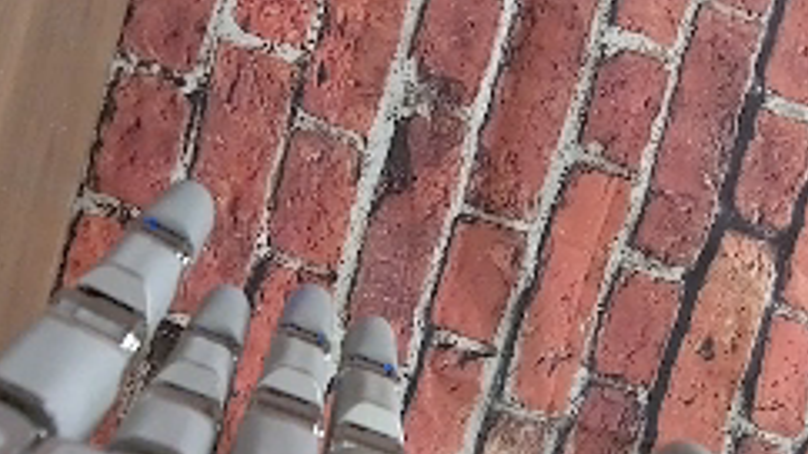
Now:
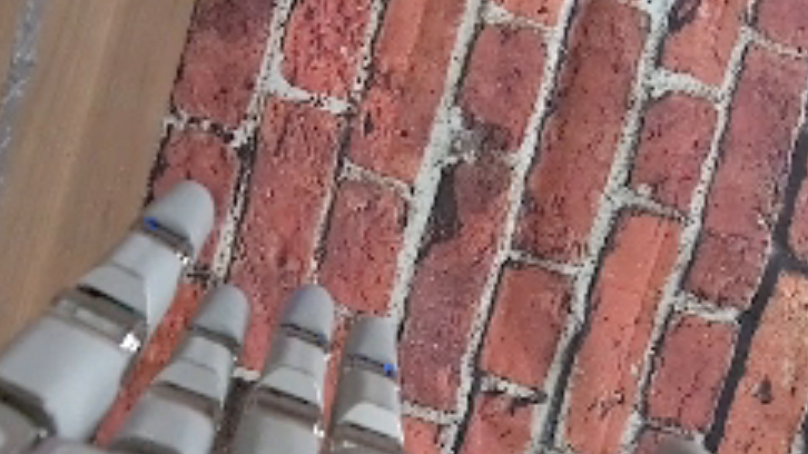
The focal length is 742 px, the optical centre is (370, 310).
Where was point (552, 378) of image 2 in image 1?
[502, 333]
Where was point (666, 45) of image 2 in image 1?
[619, 2]
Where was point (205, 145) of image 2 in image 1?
[155, 89]
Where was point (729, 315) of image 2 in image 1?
[675, 273]
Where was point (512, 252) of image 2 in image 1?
[465, 206]
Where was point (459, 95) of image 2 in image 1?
[414, 47]
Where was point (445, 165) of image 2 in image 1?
[399, 118]
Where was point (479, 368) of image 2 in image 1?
[431, 322]
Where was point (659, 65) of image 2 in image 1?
[612, 22]
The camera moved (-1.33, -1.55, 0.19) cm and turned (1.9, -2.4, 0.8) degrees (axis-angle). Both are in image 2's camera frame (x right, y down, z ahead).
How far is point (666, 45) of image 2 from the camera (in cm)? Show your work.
Same point in image 1: (619, 2)
Lens distortion: small, but non-square pixels can throw off triangulation
Estimated depth ≈ 57.1 cm
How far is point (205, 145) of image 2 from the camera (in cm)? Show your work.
Same point in image 1: (155, 89)
Lens distortion: small, but non-square pixels can throw off triangulation
Estimated depth ≈ 53.5 cm
